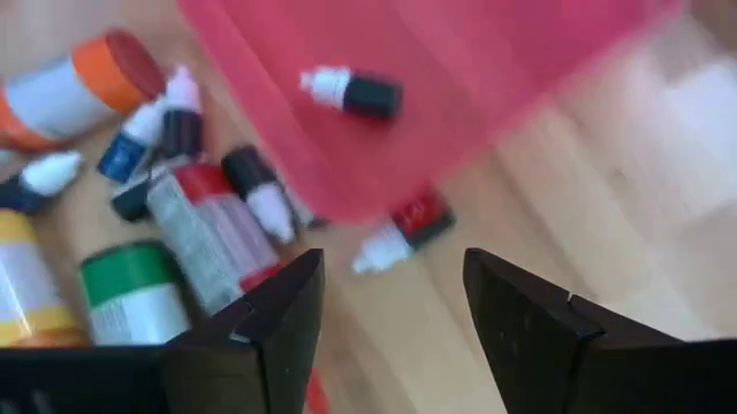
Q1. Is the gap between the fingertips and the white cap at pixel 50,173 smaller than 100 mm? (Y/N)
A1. N

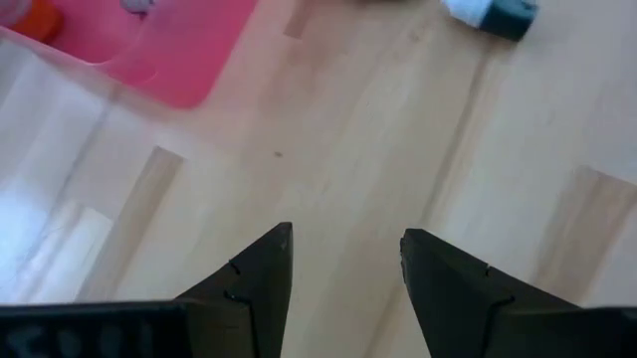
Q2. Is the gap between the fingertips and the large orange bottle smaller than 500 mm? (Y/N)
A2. Y

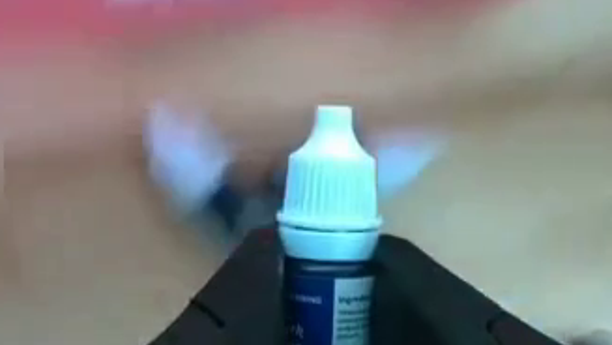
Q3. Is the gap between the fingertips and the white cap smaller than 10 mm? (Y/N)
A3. N

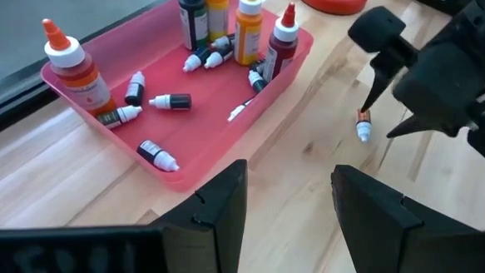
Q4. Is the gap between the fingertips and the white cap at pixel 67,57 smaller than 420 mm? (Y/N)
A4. Y

